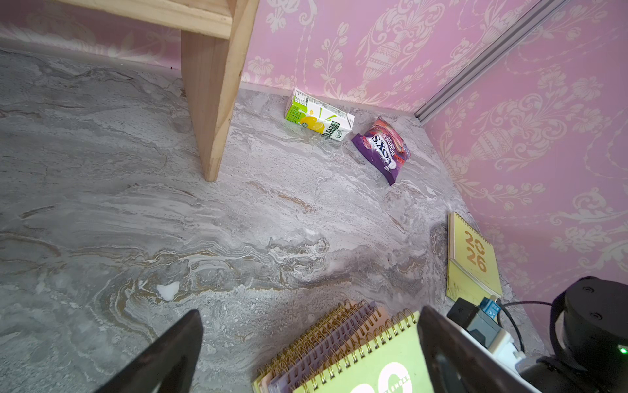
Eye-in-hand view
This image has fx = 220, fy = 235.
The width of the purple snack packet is 114 millimetres.
